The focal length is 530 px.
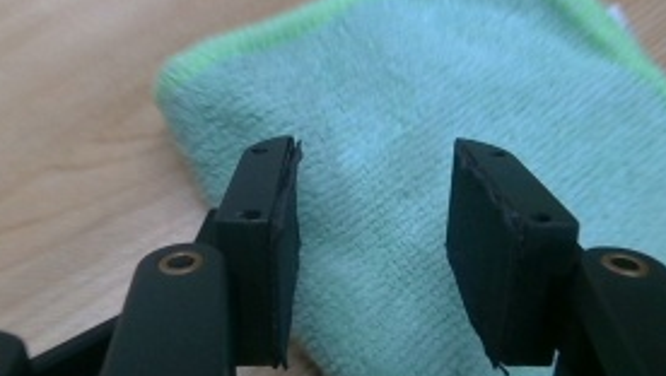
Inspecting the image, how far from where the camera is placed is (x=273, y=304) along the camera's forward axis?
7.8cm

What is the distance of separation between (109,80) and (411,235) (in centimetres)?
8.9

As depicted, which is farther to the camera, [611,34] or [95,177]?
[611,34]

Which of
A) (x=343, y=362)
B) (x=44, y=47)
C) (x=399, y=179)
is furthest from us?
(x=44, y=47)

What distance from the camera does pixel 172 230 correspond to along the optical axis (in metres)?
0.124

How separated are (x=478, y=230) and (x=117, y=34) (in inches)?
4.43

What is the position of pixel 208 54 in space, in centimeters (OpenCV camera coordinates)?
(-3.0, -3.2, 12.7)

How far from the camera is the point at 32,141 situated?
130mm

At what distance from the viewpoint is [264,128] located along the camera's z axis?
122 mm

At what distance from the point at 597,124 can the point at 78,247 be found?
133 mm

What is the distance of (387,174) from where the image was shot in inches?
4.74

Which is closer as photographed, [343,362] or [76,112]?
[343,362]

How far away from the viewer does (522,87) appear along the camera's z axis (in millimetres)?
140

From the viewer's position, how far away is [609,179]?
128 mm

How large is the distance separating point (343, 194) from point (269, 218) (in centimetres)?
4.0

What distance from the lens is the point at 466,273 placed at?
0.093 metres

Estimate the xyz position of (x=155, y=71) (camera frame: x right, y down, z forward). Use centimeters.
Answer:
(-4.7, -3.1, 14.1)

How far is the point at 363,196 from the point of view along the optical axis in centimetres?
11.6

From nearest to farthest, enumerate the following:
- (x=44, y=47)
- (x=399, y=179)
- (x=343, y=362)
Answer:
(x=343, y=362)
(x=399, y=179)
(x=44, y=47)

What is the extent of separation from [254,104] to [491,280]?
6.9 cm

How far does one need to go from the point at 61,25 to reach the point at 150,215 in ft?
0.205

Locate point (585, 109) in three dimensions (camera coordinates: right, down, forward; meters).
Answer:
(0.067, -0.021, 0.139)
